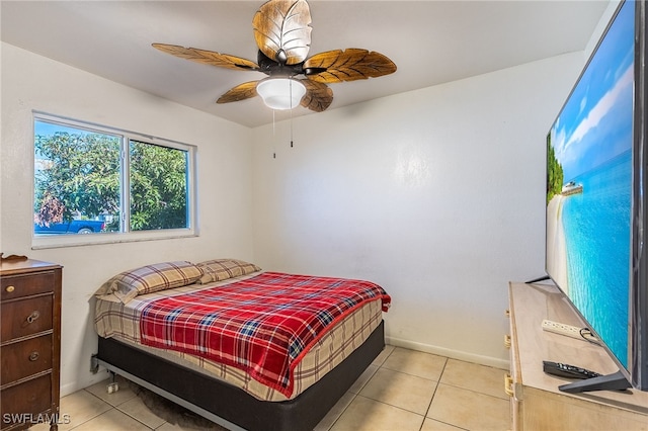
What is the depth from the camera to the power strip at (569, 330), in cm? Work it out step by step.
Opposite edges: (541, 325), (597, 338)
Physical size parallel to the image plane ≈ 23.5 cm
Size in pixels = √((597 − 541)² + (338 − 325)²) = 57 px
Focal length ≈ 290 px
Distance from the camera = focal length × physical size / size in pixels = 290 × 23.5 / 57 = 119.6 cm
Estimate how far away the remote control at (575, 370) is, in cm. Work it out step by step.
Opposite edges: (542, 363), (600, 376)
Physical size parallel to the image plane ≈ 17.6 cm
Size in pixels = √((600 − 542)² + (376 − 363)²) = 59 px
Distance from the camera = focal length × physical size / size in pixels = 290 × 17.6 / 59 = 86.5 cm
